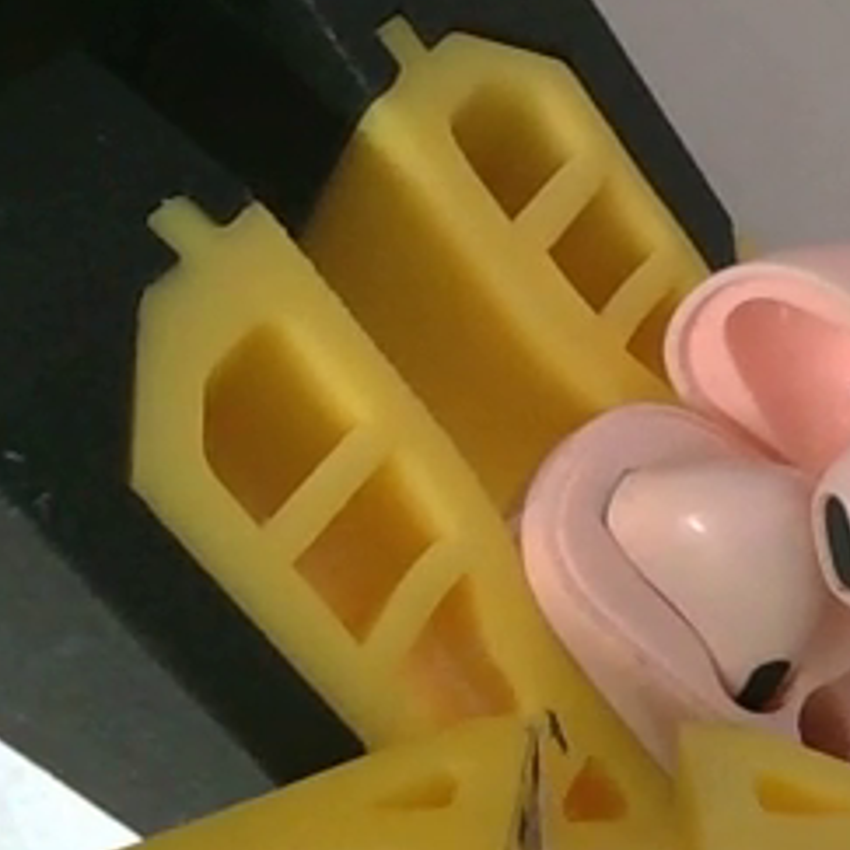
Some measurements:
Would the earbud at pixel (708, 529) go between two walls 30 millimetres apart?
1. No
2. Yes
2
